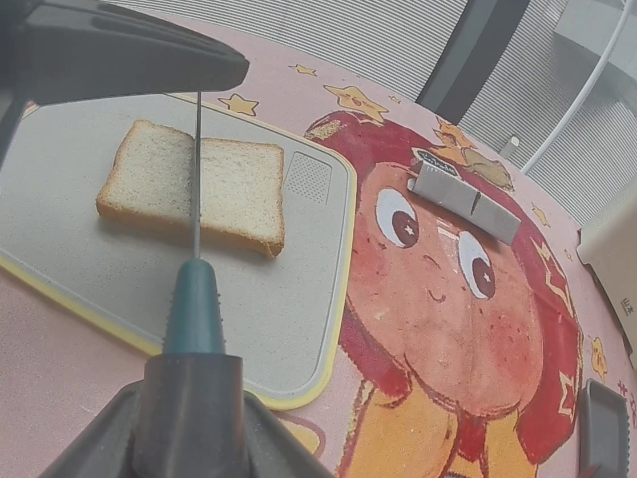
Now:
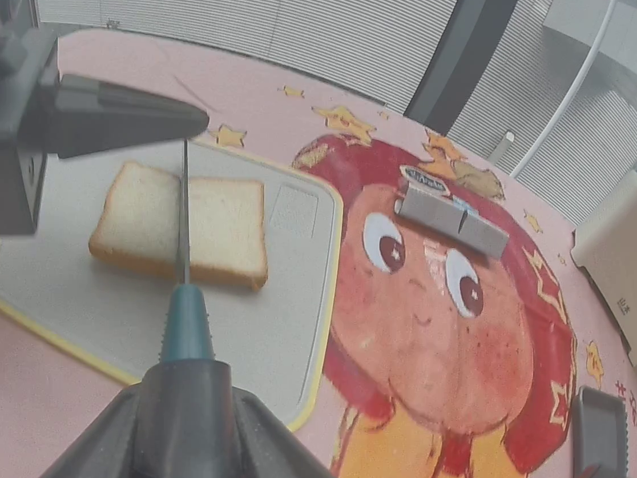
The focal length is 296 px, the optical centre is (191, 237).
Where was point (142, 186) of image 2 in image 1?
[154, 145]
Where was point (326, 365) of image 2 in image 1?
[342, 335]
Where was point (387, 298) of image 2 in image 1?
[401, 272]
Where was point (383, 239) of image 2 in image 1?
[397, 214]
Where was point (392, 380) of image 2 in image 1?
[407, 356]
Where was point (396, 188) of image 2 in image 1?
[409, 168]
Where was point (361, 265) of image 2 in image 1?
[374, 238]
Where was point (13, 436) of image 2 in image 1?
[4, 400]
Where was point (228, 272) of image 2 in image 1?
[242, 236]
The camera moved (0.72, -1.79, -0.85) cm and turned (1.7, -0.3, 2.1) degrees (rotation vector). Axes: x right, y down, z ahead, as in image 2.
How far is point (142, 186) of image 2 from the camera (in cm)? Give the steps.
Match in image 1: (154, 145)
Lens distortion: small
With the camera's turn undone = (154, 145) rotated by (-1.7, 0.3, -2.1) degrees = (153, 156)
Shift in y = 156 - 186 = -30 px
Pixels from centre = 156 - 237 = -81 px
Depth = (focal length * move down - pixels from centre * move ahead) / shift = (296 * (-1.79) - (-81) * (-0.85)) / (-30) = (-529.84 - 68.85) / (-30) = -598.69 / (-30) = 20.0 cm
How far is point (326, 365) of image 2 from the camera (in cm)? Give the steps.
Match in image 1: (342, 335)
Lens distortion: too large to triangulate
Estimated depth: about 14.4 cm
